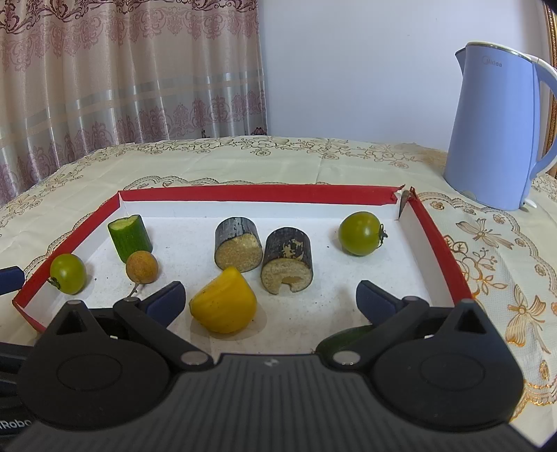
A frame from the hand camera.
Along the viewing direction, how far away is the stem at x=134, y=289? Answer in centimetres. 17.4cm.
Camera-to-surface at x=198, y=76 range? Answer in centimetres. 95.1cm.
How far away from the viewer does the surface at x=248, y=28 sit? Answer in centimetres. 100.5cm.
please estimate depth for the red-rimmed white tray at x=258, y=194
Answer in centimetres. 25.1cm.
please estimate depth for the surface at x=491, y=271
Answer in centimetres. 16.6cm.
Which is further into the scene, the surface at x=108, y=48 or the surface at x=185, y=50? The surface at x=185, y=50.
